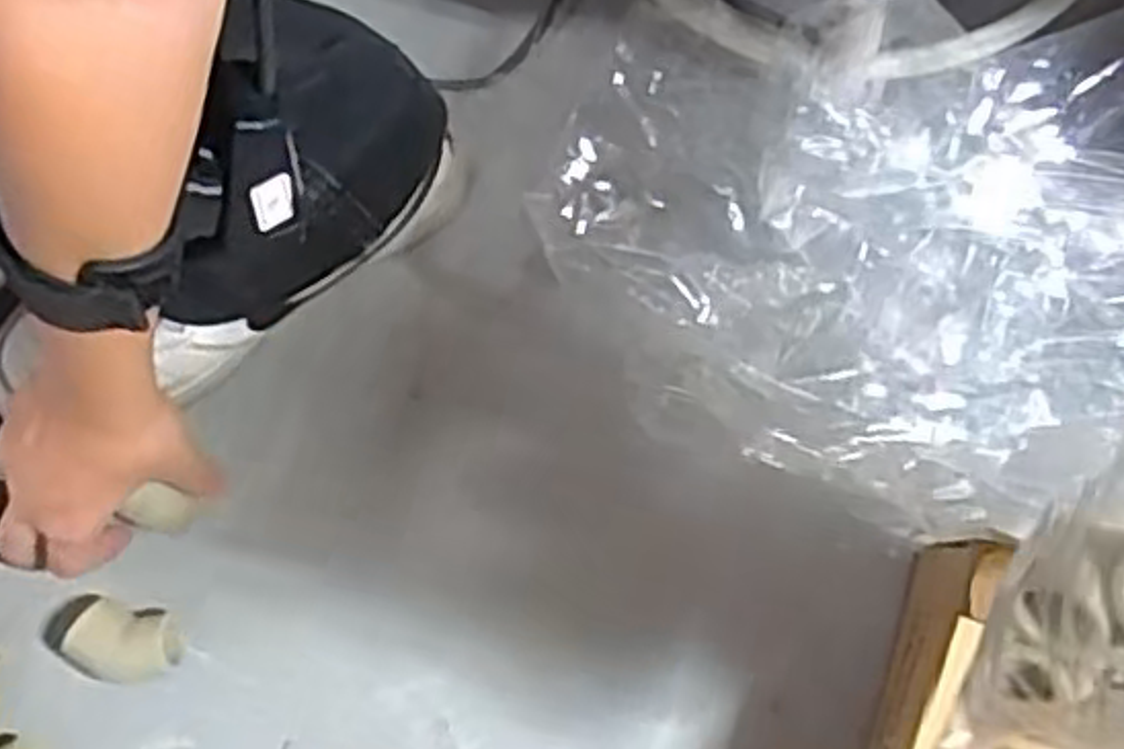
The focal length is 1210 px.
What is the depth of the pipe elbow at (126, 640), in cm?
55.3
